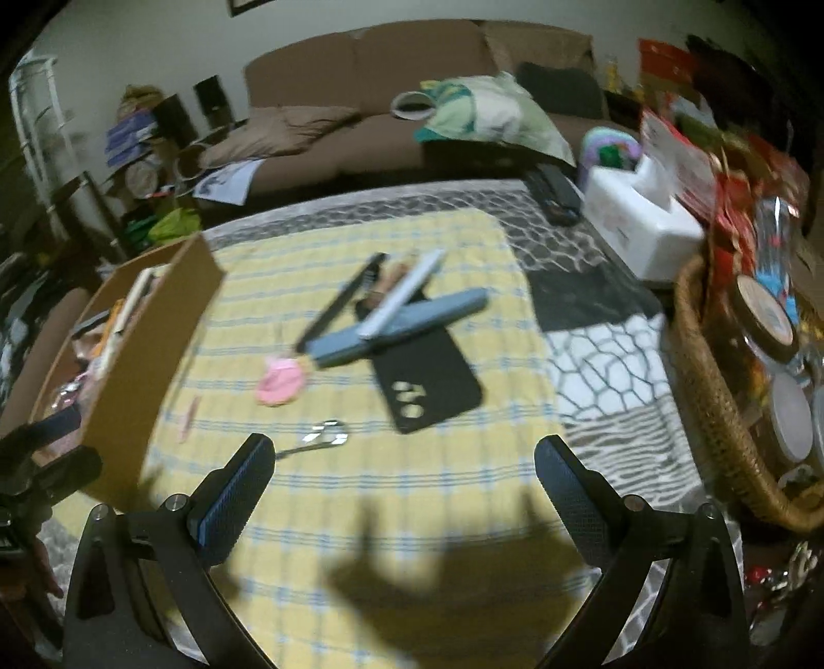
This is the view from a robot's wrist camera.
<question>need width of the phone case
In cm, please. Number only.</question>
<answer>7.8</answer>
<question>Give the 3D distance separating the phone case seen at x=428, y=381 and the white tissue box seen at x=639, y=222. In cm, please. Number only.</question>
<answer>29.0</answer>
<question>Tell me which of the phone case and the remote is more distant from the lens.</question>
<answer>remote</answer>
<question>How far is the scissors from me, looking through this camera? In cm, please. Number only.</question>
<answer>24.3</answer>
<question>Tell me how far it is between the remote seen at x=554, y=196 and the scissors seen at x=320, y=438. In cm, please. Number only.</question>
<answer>46.7</answer>
